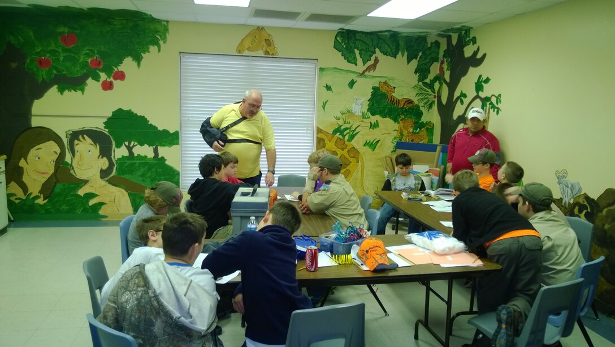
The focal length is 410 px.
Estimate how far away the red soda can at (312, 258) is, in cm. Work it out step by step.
Edge pixels: (312, 245), (311, 271)
Physical size ≈ 15.3 cm
Size in the image = sqrt((312 - 311)^2 + (271 - 245)^2) = 26 px
Distance from the camera = focal length * physical size / size in the image = 410 * 15.3 / 26 = 241.3 cm
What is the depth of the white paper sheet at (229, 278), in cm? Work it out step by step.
Edge pixels: (215, 282), (240, 272)
Physical size ≈ 15.5 cm
Size in the image = sqrt((240 - 215)^2 + (282 - 272)^2) = 27 px
Distance from the camera = focal length * physical size / size in the image = 410 * 15.5 / 27 = 235.4 cm
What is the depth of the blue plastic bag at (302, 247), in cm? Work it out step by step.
Edge pixels: (303, 234), (303, 259)
Physical size ≈ 16.9 cm
Size in the image = 259 - 234 = 25 px
Distance from the camera = focal length * physical size / size in the image = 410 * 16.9 / 25 = 277.2 cm
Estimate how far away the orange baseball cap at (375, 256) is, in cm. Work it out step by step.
Edge pixels: (368, 237), (389, 269)
Physical size ≈ 23.9 cm
Size in the image = sqrt((389 - 368)^2 + (269 - 237)^2) = 38 px
Distance from the camera = focal length * physical size / size in the image = 410 * 23.9 / 38 = 257.9 cm
